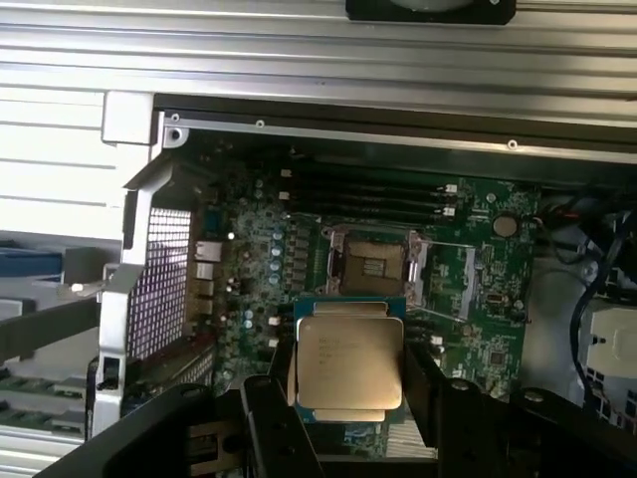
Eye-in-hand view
Input: How much distance separates the camera from point (62,206) (inches)? Reply in plain English.
Output: The depth is 16.4 in.
Input: I want to know how far point (363,446) is from the camera. Answer in inches. Reply in plain English.
Output: Maybe 14.7 in.
Input: checking depth order, point (208,250) or point (134,186) nearer the camera? Reply in plain English.
Output: That's point (134,186).
Input: Is point (352,311) further away from the camera than point (16,410)? (Y/N)
Output: N
Input: Say the depth of point (41,115). Answer in inches. Reply in plain English.
Output: Estimated at 16.4 in.
